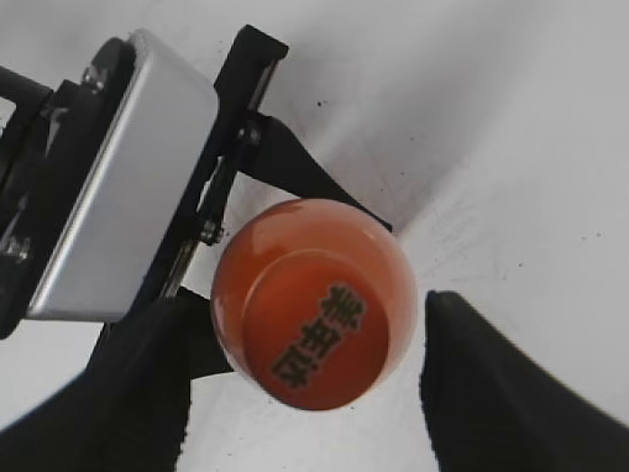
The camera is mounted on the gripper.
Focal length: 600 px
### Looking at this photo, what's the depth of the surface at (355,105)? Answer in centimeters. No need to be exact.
35 cm

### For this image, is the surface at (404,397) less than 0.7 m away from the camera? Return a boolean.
true

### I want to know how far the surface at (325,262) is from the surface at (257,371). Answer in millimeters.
28 mm

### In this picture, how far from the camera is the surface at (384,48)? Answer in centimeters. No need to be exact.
35 cm

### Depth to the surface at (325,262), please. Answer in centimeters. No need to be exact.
14 cm

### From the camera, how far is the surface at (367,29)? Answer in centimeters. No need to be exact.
35 cm

